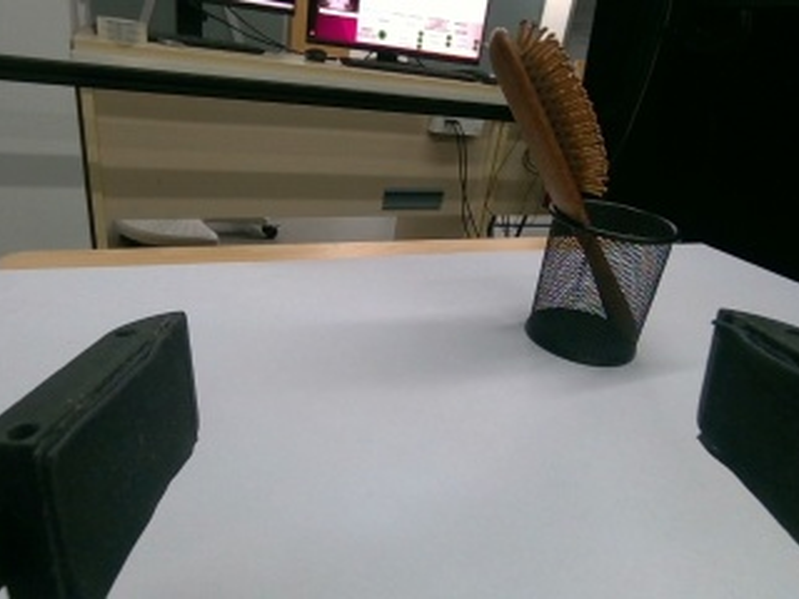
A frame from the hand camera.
With scissors working down from the picture's top, which of the cup at (605, 255) or the monitor at (418, 31) do they reach first? The monitor.
Scanning the photo from the right edge inward, does the cup at (605, 255) show up earlier than the monitor at (418, 31)? Yes.
Would turning the camera right reduce the error in centring the cup at (605, 255)? Yes.
Sweeping your gaze up the frame from its lower edge, which would you notice first, the cup at (605, 255) or the monitor at (418, 31)? The cup.
